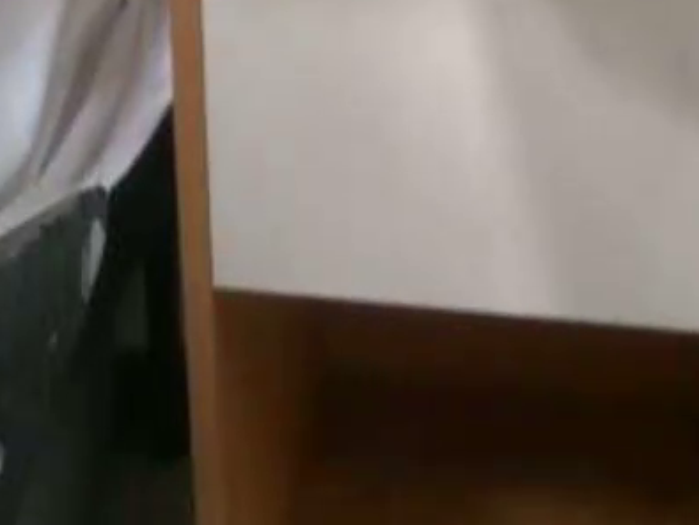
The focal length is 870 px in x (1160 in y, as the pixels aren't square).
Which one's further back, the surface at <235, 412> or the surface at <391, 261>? the surface at <235, 412>
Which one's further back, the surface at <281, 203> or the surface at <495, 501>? the surface at <495, 501>
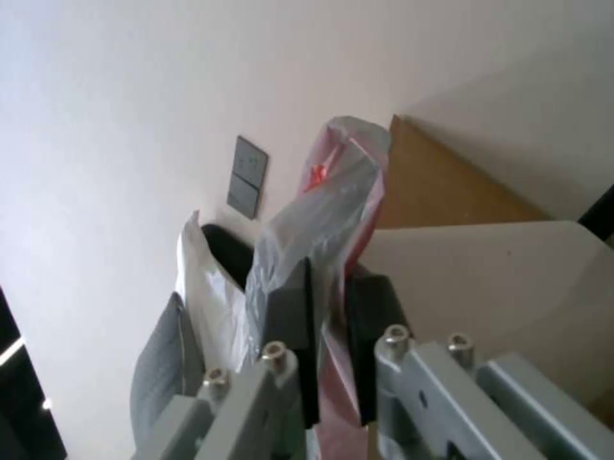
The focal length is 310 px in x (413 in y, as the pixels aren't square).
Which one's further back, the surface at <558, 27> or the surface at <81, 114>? the surface at <81, 114>
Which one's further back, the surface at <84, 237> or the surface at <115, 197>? the surface at <84, 237>
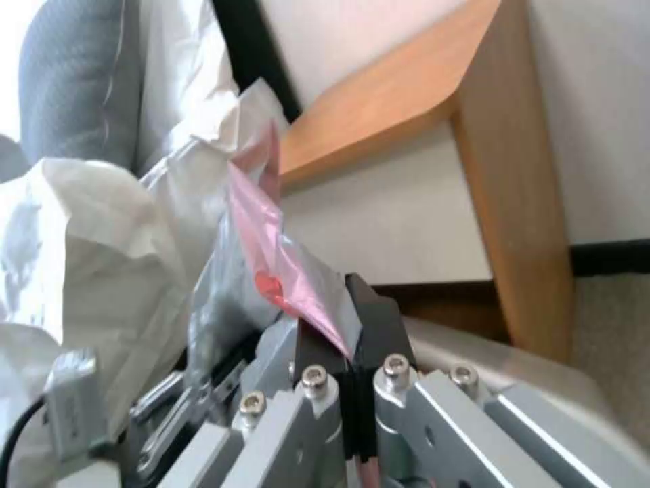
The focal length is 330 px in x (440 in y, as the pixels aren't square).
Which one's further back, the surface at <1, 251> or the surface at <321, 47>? the surface at <321, 47>
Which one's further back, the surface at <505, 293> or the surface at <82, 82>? the surface at <82, 82>
